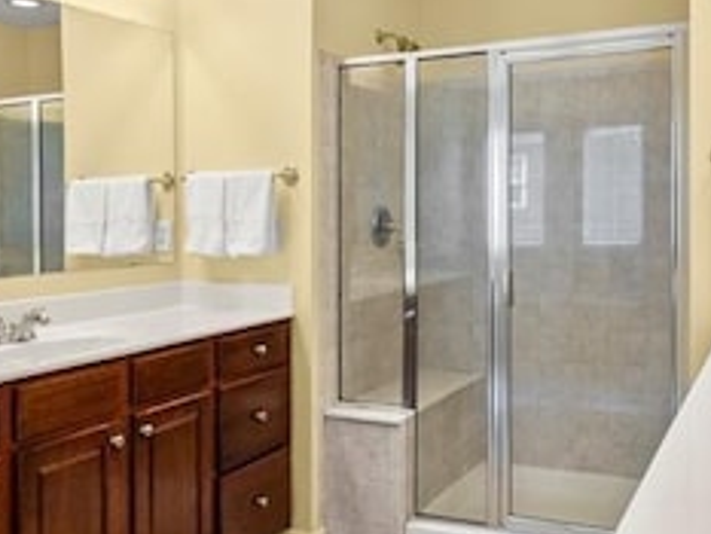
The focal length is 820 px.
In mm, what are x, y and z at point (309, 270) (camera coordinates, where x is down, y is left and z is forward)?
(-2, 160, 3047)

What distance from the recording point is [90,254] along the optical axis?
295 centimetres

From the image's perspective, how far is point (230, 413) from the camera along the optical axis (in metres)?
2.81

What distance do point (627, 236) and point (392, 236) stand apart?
884mm

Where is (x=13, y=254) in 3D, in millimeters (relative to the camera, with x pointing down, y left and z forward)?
(-54, 1111, 2758)

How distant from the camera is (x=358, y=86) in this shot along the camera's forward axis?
315cm

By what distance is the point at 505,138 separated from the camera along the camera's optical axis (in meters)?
2.92

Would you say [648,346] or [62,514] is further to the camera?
[648,346]

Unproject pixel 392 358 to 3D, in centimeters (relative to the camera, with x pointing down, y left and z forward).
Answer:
(34, -15, 319)

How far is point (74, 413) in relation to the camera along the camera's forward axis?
223 centimetres

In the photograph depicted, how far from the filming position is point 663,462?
1230 millimetres

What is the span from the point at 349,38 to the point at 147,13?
0.78 m

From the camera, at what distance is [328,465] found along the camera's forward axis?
10.4 ft

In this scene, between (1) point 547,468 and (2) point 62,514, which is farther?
(1) point 547,468

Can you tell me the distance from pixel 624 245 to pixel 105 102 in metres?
1.91

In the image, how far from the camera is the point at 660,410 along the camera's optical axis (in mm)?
2816

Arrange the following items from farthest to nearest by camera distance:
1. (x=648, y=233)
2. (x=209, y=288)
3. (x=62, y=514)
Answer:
(x=209, y=288) > (x=648, y=233) > (x=62, y=514)

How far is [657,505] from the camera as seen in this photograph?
1061 millimetres

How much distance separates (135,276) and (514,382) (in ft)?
4.76

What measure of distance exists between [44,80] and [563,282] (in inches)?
76.0

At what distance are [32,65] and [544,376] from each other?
2.09 m

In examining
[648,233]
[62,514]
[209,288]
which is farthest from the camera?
[209,288]

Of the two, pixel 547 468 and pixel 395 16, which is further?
pixel 395 16
